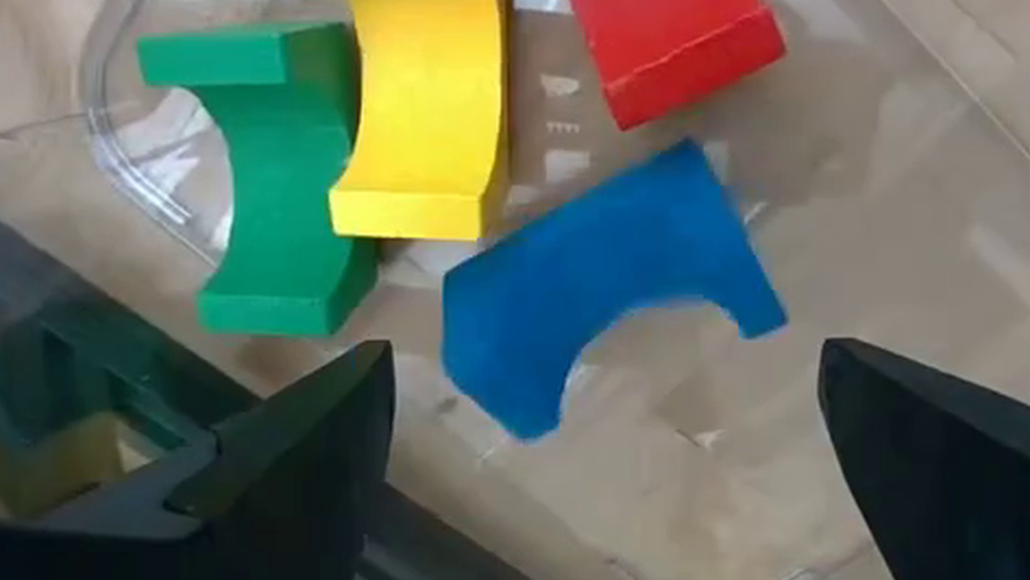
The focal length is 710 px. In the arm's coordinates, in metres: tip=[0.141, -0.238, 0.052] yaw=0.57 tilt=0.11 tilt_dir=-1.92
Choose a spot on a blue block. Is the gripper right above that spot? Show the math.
Blue block: pixel (643, 245)
Where the gripper would land: (601, 285)
Offset right in the picture ≈ 0.008 m
Offset up in the picture ≈ 0.008 m
Picture right, in the arm's axes = (cos(yaw), sin(yaw)) = (cos(0.57), sin(0.57)) = (0.842, 0.540)
Picture up, in the arm's axes = (-sin(yaw), cos(yaw)) = (-0.540, 0.842)
Move = offset right × picture right + offset up × picture up = 0.008 × (0.842, 0.540) + 0.008 × (-0.540, 0.842) = (0.002, 0.011) m
Goal = tip + move = (0.141, -0.238) + (0.002, 0.011) = (0.143, -0.227) m
Distance to move = √(0.002² + 0.011²) = 0.011 m
Lined up (within 0.02 m)? 0.011 < 0.02, so yes
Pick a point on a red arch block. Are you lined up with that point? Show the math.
Red arch block: pixel (671, 9)
Where the gripper would land: (601, 285)
Offset right in the picture ≈ 0.010 m
Offset up in the picture ≈ 0.052 m
Picture right, in the arm's axes = (cos(yaw), sin(yaw)) = (cos(0.57), sin(0.57)) = (0.842, 0.540)
Picture up, in the arm's axes = (-sin(yaw), cos(yaw)) = (-0.540, 0.842)
Move = offset right × picture right + offset up × picture up = 0.010 × (0.842, 0.540) + 0.052 × (-0.540, 0.842) = (-0.020, 0.049) m
Goal = tip + move = (0.141, -0.238) + (-0.020, 0.049) = (0.121, -0.189) m
Distance to move = √((-0.020)² + 0.049²) = 0.053 m
Lined up (within 0.02 m)? 0.053 ≥ 0.02, so no
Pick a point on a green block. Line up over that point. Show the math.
Green block: pixel (271, 75)
Where the gripper would land: (601, 285)
Offset right in the picture ≈ -0.062 m
Offset up in the picture ≈ 0.040 m
Picture right, in the arm's axes = (cos(yaw), sin(yaw)) = (cos(0.57), sin(0.57)) = (0.842, 0.540)
Picture up, in the arm's axes = (-sin(yaw), cos(yaw)) = (-0.540, 0.842)
Move = offset right × picture right + offset up × picture up = -0.062 × (0.842, 0.540) + 0.040 × (-0.540, 0.842) = (-0.074, 0.000) m
Goal = tip + move = (0.141, -0.238) + (-0.074, 0.000) = (0.067, -0.238) m
Distance to move = √((-0.074)² + 0.000²) = 0.074 m
Lined up to begin with (within 0.02 m)? 0.074 ≥ 0.02, so no
